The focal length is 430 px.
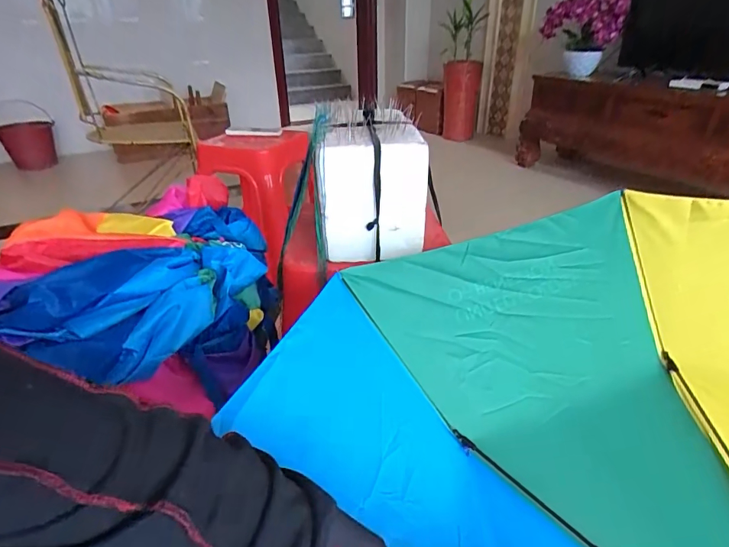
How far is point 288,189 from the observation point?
1.37 meters

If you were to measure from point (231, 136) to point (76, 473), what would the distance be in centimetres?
129.8

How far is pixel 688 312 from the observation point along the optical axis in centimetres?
49.3

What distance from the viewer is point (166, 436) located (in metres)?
0.26

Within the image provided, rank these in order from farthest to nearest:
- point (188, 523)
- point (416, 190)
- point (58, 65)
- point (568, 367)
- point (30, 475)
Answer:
point (58, 65) > point (416, 190) > point (568, 367) > point (188, 523) > point (30, 475)

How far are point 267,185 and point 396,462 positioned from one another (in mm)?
1080

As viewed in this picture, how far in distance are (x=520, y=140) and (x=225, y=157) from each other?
1487mm

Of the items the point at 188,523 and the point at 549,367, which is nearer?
the point at 188,523

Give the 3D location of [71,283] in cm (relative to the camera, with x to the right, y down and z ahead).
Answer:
(-36.8, 1.3, 54.7)

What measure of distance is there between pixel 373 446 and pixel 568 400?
21.4cm

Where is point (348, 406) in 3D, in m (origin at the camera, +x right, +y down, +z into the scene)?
(-0.015, 0.128, 0.418)

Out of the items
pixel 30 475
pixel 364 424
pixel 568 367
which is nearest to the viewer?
pixel 30 475

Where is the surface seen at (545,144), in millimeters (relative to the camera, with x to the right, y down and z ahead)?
(870, -621, 2085)

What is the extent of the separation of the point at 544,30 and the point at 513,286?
6.949 ft

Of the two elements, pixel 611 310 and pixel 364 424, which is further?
pixel 611 310

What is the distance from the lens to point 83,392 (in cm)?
24.6

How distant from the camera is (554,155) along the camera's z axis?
7.023 feet

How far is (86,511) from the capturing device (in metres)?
0.22

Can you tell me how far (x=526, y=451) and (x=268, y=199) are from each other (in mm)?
1093

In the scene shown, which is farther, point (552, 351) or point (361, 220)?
point (361, 220)

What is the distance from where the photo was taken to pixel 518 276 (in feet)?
1.64

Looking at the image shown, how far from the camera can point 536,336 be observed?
0.48 m

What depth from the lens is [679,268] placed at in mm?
508
